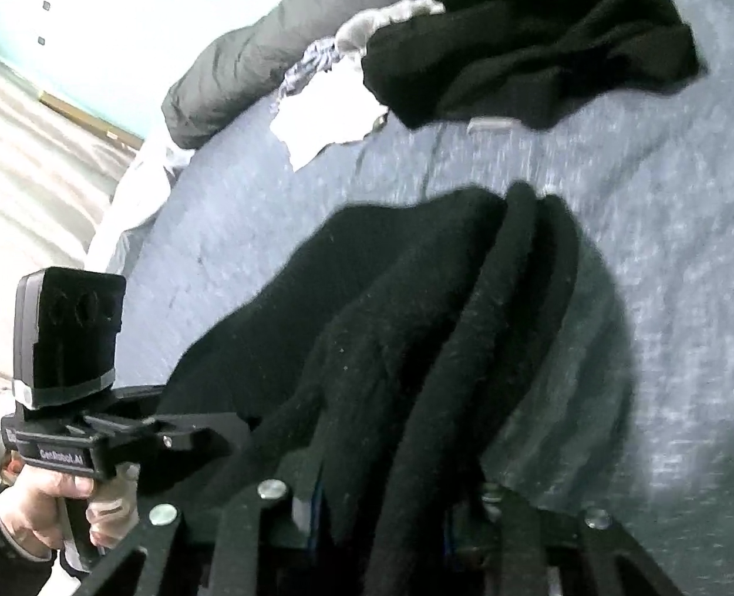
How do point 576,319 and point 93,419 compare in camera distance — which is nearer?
point 93,419

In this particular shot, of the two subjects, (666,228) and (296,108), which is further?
(296,108)

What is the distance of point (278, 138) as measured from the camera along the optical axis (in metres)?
0.650

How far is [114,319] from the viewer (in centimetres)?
21.0

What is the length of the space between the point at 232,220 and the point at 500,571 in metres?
0.644

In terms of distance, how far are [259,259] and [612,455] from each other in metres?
0.448

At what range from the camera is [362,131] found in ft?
1.482

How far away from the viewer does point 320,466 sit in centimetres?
8.5

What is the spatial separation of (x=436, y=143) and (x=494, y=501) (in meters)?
0.361

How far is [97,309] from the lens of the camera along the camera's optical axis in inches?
7.58

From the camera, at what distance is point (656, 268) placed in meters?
0.176

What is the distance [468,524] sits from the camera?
66 mm

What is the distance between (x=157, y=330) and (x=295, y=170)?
0.416m

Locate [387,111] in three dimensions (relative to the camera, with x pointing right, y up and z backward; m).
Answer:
(0.026, 0.256, -0.443)

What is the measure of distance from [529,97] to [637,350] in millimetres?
234

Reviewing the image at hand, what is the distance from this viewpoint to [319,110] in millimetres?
545

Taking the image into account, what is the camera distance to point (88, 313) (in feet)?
0.598

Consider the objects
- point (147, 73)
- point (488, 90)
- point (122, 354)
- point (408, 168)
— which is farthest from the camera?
point (147, 73)

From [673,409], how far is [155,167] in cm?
160.2

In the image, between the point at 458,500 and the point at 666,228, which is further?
the point at 666,228

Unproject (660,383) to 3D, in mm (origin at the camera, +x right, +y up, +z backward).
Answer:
(170, -45, -151)

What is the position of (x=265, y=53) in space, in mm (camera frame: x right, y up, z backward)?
(-271, 653, -757)

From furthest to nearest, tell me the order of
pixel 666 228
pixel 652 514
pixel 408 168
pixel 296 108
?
pixel 296 108 > pixel 408 168 > pixel 666 228 > pixel 652 514
